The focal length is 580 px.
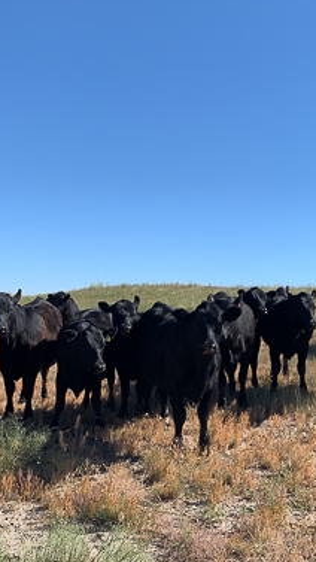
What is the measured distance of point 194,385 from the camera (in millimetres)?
8668

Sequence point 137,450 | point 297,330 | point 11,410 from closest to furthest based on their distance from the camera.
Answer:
point 137,450 < point 11,410 < point 297,330

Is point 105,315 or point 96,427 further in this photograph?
point 105,315

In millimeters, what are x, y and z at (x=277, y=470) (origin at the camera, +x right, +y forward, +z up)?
(1636, 7698, -2580)

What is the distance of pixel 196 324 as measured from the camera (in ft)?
28.0

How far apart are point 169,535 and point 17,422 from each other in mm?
4296

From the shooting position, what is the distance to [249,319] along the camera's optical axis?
12342mm

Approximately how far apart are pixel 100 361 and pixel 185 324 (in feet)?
4.86

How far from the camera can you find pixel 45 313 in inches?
476

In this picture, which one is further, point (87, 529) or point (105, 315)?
point (105, 315)

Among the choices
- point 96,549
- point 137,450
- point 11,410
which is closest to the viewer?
point 96,549

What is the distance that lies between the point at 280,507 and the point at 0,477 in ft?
11.1

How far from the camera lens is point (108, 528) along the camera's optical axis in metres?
5.62

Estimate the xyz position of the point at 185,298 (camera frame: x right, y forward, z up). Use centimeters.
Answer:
(172, 3635, -117)

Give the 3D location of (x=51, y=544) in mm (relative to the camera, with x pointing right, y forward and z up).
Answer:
(-826, 4332, -2038)

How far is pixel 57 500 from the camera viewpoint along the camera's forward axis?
20.0 feet

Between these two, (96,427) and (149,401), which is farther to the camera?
(149,401)

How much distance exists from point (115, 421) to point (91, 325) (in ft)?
6.02

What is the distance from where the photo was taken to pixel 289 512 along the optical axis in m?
6.21

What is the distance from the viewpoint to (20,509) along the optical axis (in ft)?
20.1

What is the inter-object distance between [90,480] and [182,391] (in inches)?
91.7

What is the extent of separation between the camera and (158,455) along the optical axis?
7.62m

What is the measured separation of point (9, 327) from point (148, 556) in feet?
20.1
